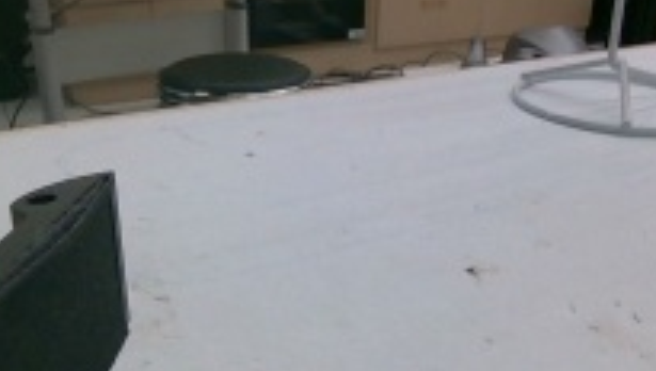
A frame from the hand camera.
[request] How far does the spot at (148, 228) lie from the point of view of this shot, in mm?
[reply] 294 mm
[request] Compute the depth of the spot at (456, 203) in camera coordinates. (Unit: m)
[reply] 0.322 m
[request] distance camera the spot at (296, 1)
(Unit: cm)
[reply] 281.4 cm
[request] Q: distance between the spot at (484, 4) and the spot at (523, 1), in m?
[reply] 0.227 m
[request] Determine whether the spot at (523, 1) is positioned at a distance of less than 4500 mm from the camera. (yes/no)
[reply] Yes
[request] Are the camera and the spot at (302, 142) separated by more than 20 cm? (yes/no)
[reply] Yes
